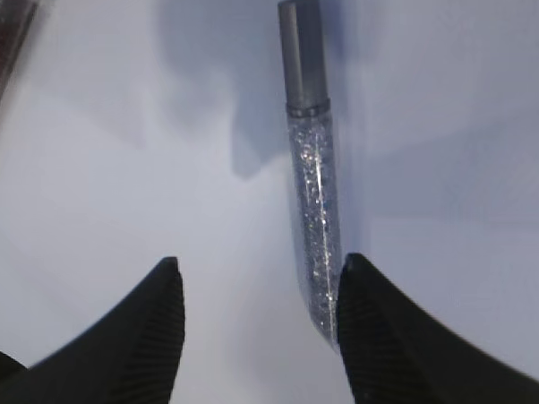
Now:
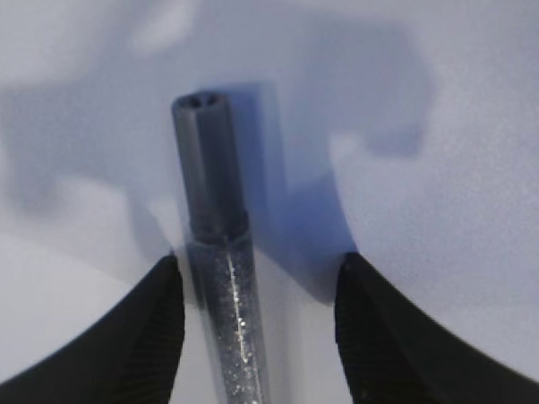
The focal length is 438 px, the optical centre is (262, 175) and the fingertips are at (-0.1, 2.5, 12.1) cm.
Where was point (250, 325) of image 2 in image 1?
[328, 195]
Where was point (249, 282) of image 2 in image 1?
[329, 154]
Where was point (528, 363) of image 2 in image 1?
out of view
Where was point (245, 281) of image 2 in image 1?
[326, 152]
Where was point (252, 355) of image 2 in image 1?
[329, 223]
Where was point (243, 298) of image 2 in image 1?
[324, 168]
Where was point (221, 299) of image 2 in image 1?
[307, 166]
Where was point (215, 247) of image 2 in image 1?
[304, 120]
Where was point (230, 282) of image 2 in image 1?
[314, 151]
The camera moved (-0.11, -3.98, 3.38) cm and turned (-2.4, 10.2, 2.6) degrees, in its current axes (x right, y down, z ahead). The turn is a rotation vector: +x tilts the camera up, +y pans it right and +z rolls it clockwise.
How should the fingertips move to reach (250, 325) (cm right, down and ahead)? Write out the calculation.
In image 1: (328, 195)
Lens distortion: small
With the camera's turn undone = (328, 195) rotated by (2.4, -10.2, -2.6) degrees = (250, 175)
Parallax in y = 175 - 325 = -150 px
Pixels from centre = 175 - 175 = 0 px
Depth = (focal length · move down - pixels from centre · move ahead) / parallax = (438 · (-3.98) - 0 · 3.38) / (-150) = (-1743.24 - 0) / (-150) = -1743.24 / (-150) = 11.6 cm
Right of the camera = (x - centre x) · depth / focal length = (250 - 262) · 11.6 / 438 = -0.3 cm
Down from the camera = (y - centre y) · depth / focal length = (325 - 175) · 11.6 / 438 = 4.0 cm
From the fingertips = (right, down, depth) - fingertips = (-0.3, 4.0, 11.6) - (-0.1, 2.5, 12.1) = (-0.2, 1.5, -0.5) cm
Between the fingers? maybe
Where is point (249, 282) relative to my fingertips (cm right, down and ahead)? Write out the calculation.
In image 1: (329, 154)
Lens distortion: small
With the camera's turn undone = (329, 154) rotated by (2.4, -10.2, -2.6) degrees = (249, 135)
Parallax in y = 135 - 282 = -147 px
Pixels from centre = 135 - 175 = -40 px
Depth = (focal length · move down - pixels from centre · move ahead) / parallax = (438 · (-3.98) - (-40) · 3.38) / (-147) = (-1743.24 - (-135.2)) / (-147) = -1608.04 / (-147) = 10.9 cm
Right of the camera = (x - centre x) · depth / focal length = (249 - 262) · 10.9 / 438 = -0.3 cm
Down from the camera = (y - centre y) · depth / focal length = (282 - 175) · 10.9 / 438 = 2.7 cm
From the fingertips = (right, down, depth) - fingertips = (-0.3, 2.7, 10.9) - (-0.1, 2.5, 12.1) = (-0.2, 0.2, -1.2) cm
Between the fingers? yes
